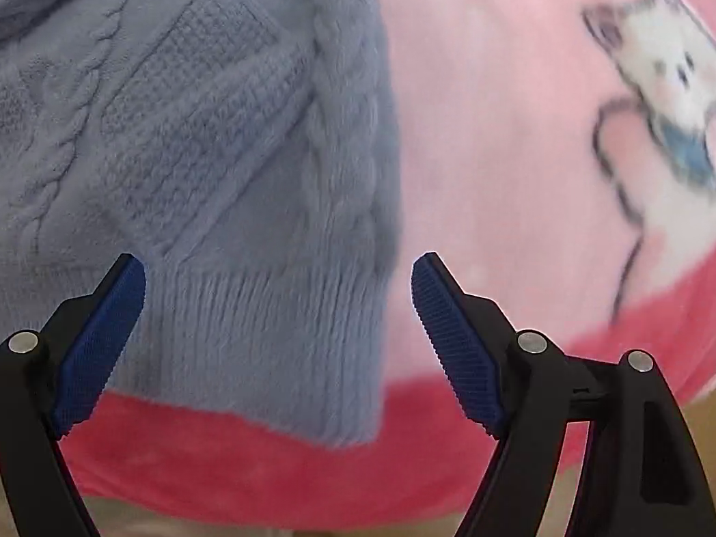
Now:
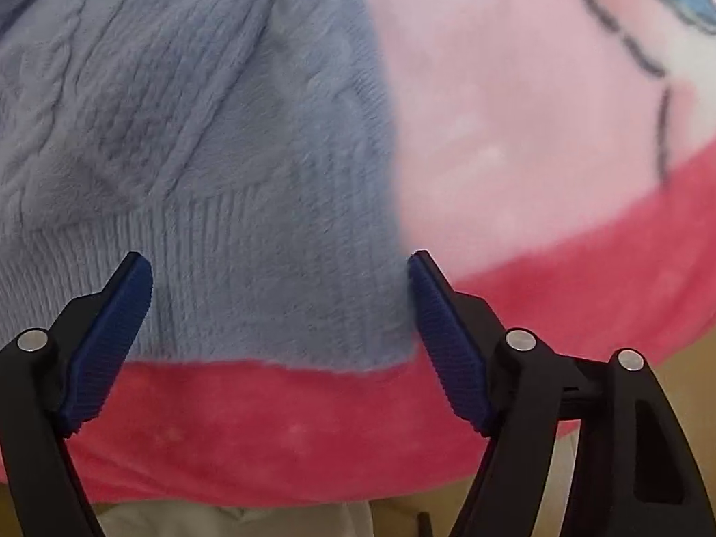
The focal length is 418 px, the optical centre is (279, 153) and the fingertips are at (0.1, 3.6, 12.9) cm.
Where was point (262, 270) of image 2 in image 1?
[261, 350]
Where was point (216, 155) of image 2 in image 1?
[234, 235]
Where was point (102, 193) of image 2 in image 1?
[121, 245]
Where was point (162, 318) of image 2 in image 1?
[162, 367]
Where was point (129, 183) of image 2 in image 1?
[148, 242]
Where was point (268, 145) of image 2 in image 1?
[285, 240]
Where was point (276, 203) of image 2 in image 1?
[285, 298]
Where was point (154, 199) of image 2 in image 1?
[169, 262]
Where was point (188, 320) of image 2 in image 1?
[186, 373]
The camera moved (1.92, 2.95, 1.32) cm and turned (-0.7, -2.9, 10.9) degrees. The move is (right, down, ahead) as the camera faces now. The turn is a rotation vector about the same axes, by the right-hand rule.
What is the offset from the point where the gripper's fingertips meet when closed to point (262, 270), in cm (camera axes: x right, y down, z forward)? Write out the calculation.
In image 1: (261, 350)
Lens distortion: too large to triangulate
Estimated depth ≈ 13.2 cm
Right of the camera = (x − centre x) × depth ÷ focal length = (262 − 279) × 13.2 ÷ 418 = -0.5 cm
Down from the camera = (y − centre y) × depth ÷ focal length = (270 − 153) × 13.2 ÷ 418 = 3.7 cm
Offset = (right, down, depth) − fingertips = (-0.5, 3.7, 13.2) − (0.1, 3.6, 12.9) = (-0.6, 0.1, 0.3) cm
Between the fingers? yes
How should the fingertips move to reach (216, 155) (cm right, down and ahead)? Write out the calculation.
In image 1: (234, 235)
Lens distortion: small
Without the rotation = (234, 235) rotated by (0.7, 2.9, -10.9) degrees = (271, 234)
Shift in y = 234 − 155 = 79 px
Pixels from centre = 234 − 153 = 81 px
Depth = (focal length × move down − pixels from centre × move ahead) ÷ shift = (418 × 2.95 − 81 × 1.32) ÷ 79 = (1233.1 − 106.92) ÷ 79 = 1126.18 ÷ 79 = 14.3 cm
Right of the camera = (x − centre x) × depth ÷ focal length = (216 − 279) × 14.3 ÷ 418 = -2.2 cm
Down from the camera = (y − centre y) × depth ÷ focal length = (155 − 153) × 14.3 ÷ 418 = 0.1 cm
Offset = (right, down, depth) − fingertips = (-2.2, 0.1, 14.3) − (0.1, 3.6, 12.9) = (-2.3, -3.5, 1.4) cm
Between the fingers? no
